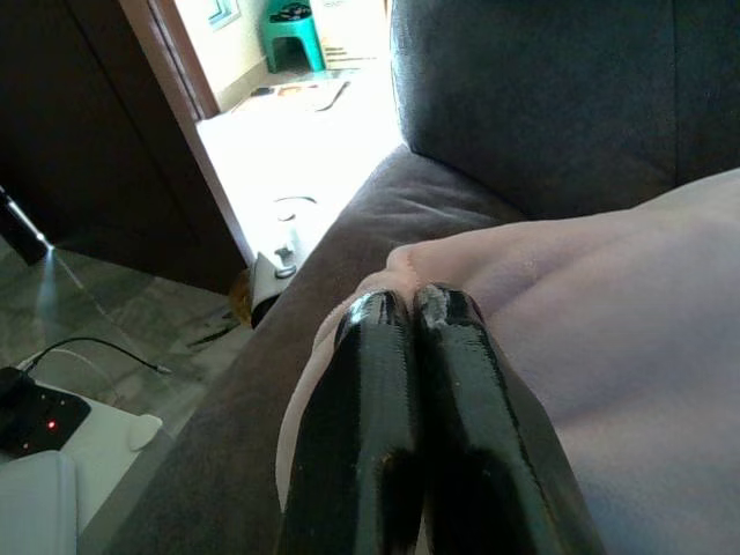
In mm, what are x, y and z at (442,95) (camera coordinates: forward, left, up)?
(511, -74, 197)

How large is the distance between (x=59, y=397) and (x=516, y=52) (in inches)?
29.04

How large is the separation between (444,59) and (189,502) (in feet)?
1.527

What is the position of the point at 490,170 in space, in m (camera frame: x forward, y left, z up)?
(0.515, -0.127, 0.116)

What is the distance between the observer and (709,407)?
0.084 m

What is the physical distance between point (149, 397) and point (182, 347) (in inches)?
5.75

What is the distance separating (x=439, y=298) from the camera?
0.083 metres

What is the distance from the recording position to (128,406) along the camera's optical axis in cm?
108.8

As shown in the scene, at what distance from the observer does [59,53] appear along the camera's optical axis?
2.996 feet

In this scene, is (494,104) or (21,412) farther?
(21,412)

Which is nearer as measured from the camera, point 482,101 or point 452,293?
point 452,293

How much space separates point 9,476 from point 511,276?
0.697m

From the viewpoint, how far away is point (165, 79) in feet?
2.825

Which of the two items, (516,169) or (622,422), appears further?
(516,169)

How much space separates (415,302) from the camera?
0.088 meters

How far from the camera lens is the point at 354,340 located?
7.1 cm

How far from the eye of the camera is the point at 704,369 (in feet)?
0.289
